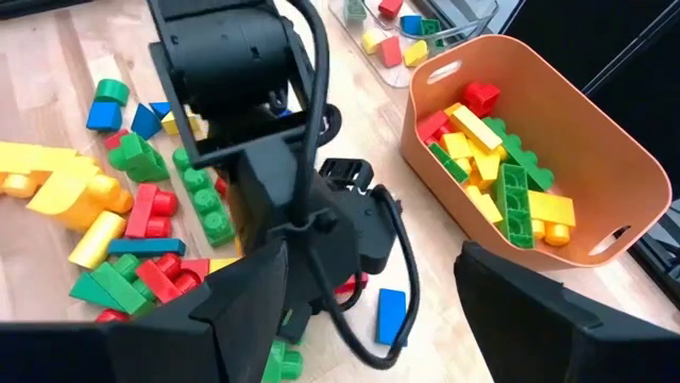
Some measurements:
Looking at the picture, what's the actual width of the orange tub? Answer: 28.0 centimeters
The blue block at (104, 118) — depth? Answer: 42.9 centimeters
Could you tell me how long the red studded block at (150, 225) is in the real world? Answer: 5.7 centimeters
